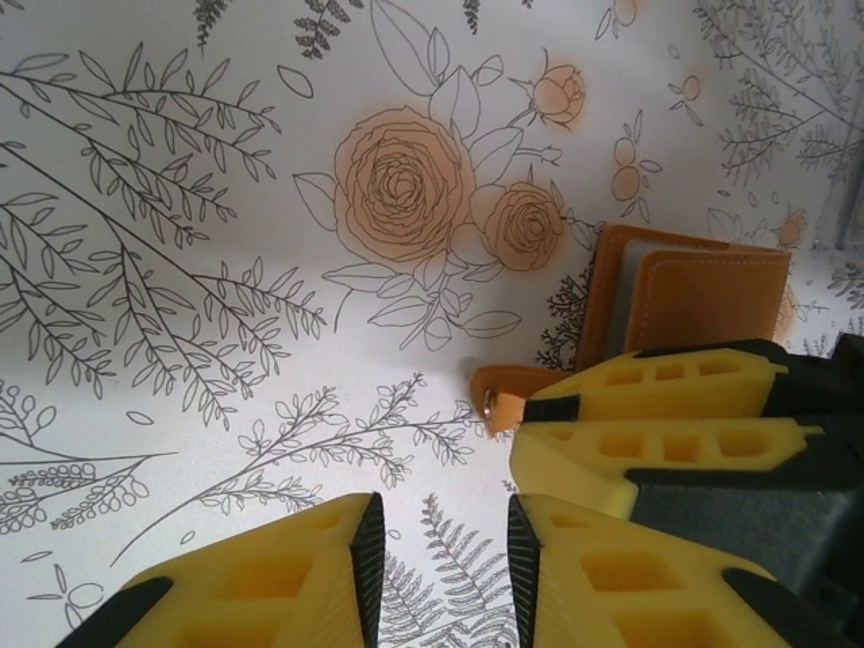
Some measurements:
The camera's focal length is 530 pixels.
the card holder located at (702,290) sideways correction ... right by 8.1 cm
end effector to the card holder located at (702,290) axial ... 8.2 cm
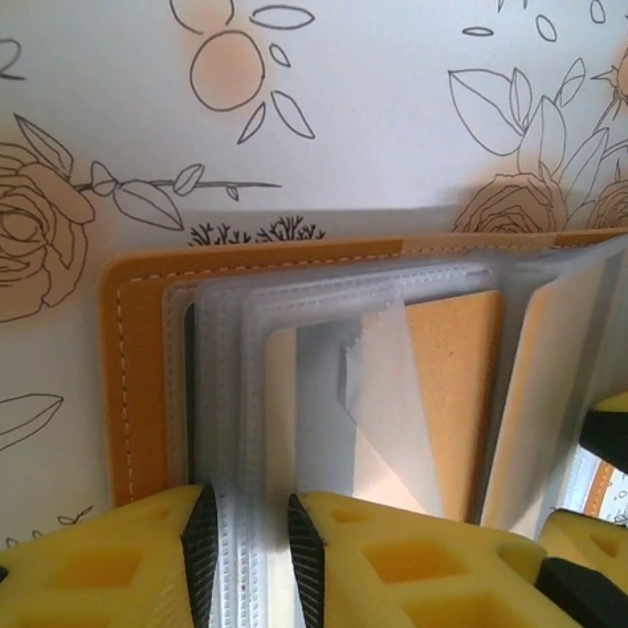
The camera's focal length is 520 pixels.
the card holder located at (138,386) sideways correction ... left by 2.3 cm
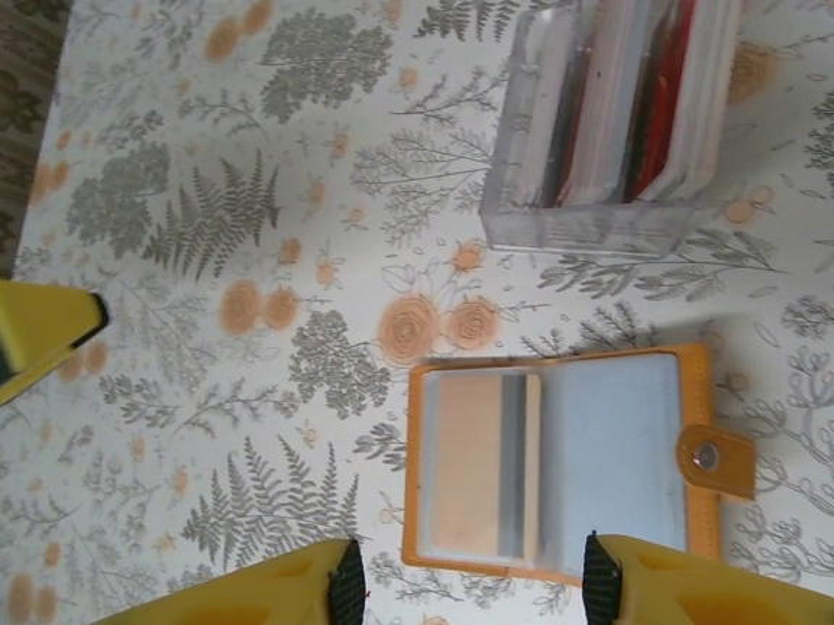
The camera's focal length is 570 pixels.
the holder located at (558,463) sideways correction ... right by 4.2 cm
